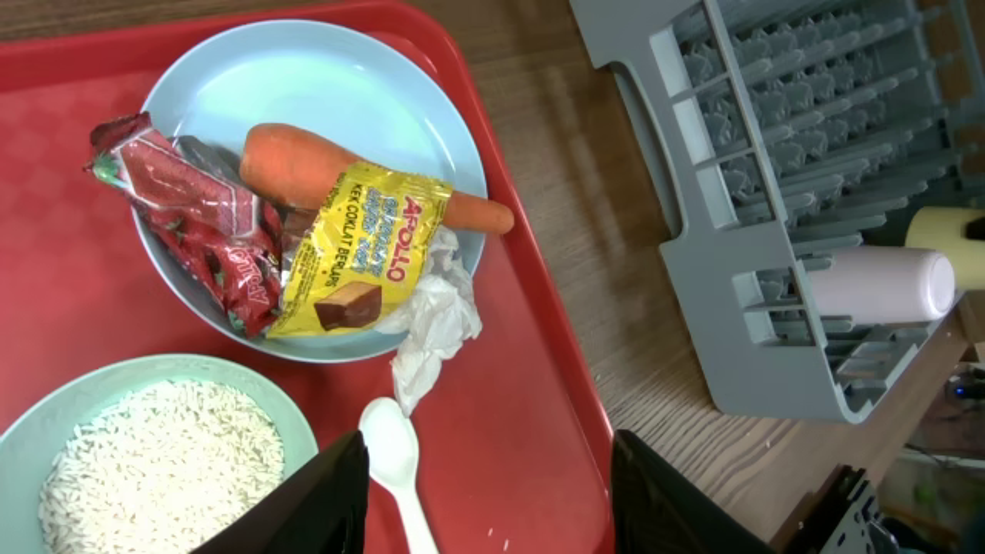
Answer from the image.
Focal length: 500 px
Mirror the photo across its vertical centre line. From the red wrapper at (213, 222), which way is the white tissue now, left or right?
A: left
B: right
A
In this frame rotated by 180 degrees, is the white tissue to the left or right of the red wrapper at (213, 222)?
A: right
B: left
B
